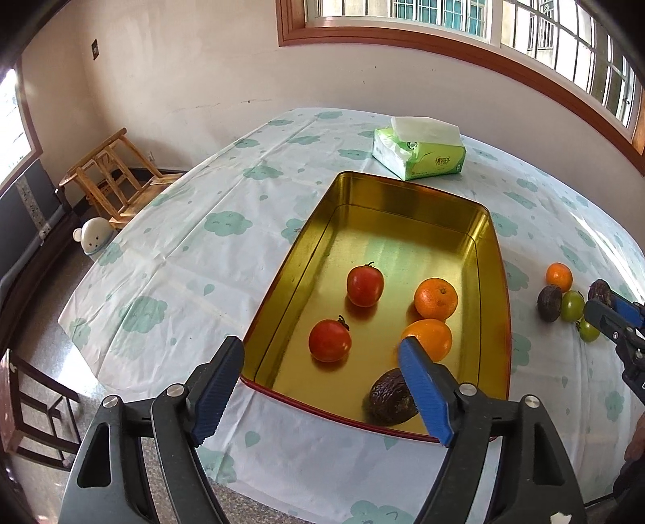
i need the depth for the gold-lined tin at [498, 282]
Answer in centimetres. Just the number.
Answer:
17.3
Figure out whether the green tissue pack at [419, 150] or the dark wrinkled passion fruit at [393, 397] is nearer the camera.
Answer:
dark wrinkled passion fruit
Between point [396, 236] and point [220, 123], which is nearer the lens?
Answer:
point [396, 236]
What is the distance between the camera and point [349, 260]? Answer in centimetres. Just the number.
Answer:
24.5
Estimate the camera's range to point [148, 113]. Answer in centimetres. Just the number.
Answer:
112.0
